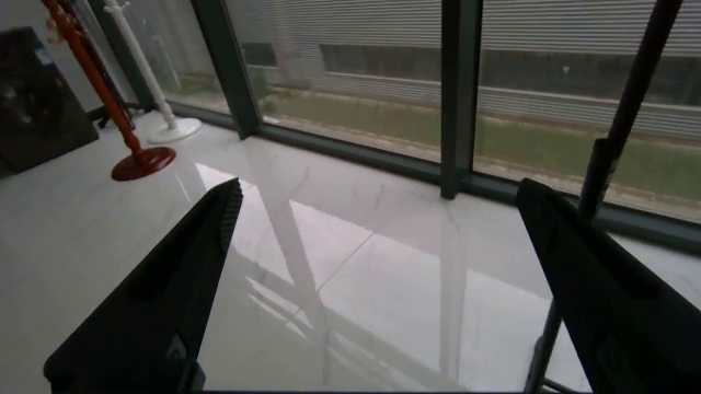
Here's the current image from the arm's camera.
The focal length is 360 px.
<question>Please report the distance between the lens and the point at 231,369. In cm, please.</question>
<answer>Around 106.4 centimeters.</answer>
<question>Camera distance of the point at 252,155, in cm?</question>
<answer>Around 206.9 centimeters.</answer>
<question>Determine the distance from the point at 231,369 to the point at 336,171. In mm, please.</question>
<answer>Around 1021 millimeters.</answer>
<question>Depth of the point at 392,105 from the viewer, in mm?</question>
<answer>Around 1602 millimeters.</answer>
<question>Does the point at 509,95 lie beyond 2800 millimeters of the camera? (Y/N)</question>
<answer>N.</answer>
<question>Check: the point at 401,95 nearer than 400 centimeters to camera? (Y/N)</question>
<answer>Y.</answer>
